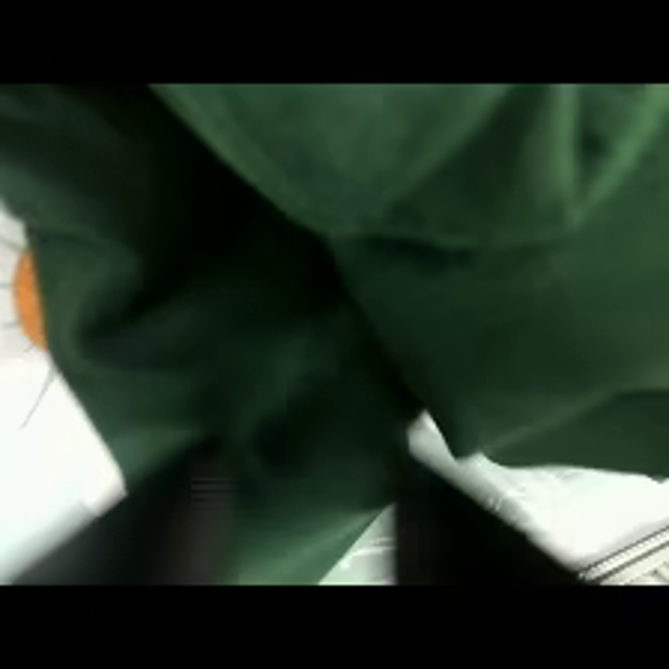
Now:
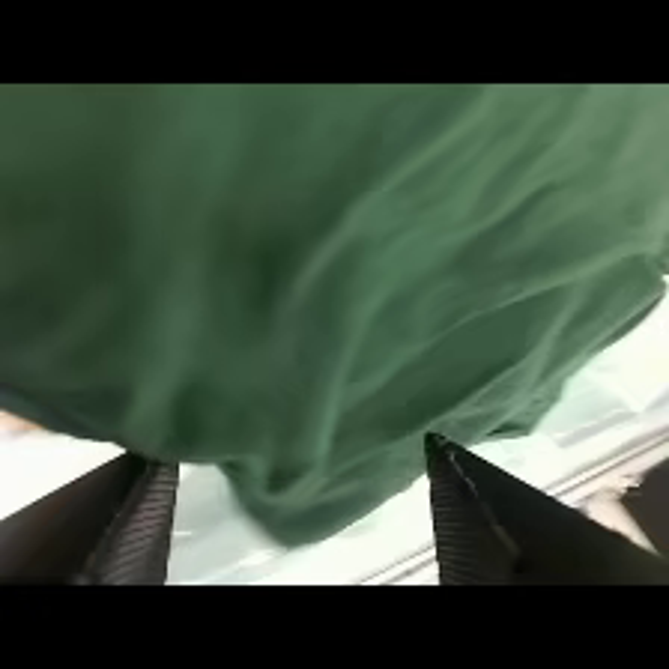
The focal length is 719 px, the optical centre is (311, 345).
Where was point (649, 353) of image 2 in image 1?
out of view
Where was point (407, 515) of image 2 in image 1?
[542, 501]
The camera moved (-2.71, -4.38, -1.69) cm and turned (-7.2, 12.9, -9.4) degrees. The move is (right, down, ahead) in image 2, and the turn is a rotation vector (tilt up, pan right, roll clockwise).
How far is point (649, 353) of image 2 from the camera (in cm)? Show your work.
Match in image 1: out of view, so can't triangulate
Depth: about 39.3 cm
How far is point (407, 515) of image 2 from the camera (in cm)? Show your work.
Match in image 1: (542, 501)
Lens distortion: small
Corrected for the turn = (542, 501) rotated by (7.2, -12.9, 9.4) degrees = (351, 425)
Shift in y = 425 - 515 = -90 px
Pixels from centre = 425 - 345 = 80 px
Depth = (focal length * move down - pixels from centre * move ahead) / shift = (719 * (-4.38) - 80 * (-1.69)) / (-90) = (-3149.22 - (-135.2)) / (-90) = -3014.02 / (-90) = 33.5 cm
